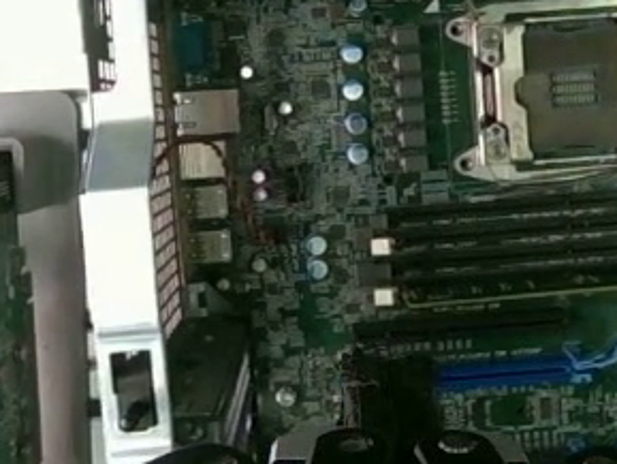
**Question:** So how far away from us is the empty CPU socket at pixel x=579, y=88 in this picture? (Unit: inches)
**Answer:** 13.4 inches

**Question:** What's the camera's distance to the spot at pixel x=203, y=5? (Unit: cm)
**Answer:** 34.0 centimeters

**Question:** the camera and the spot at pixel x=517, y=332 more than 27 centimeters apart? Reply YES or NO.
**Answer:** YES

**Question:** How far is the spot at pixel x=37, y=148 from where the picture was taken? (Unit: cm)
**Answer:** 36.5 centimeters

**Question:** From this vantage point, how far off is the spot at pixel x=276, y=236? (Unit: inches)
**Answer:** 13.5 inches

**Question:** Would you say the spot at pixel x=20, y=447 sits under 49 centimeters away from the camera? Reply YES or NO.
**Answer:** YES

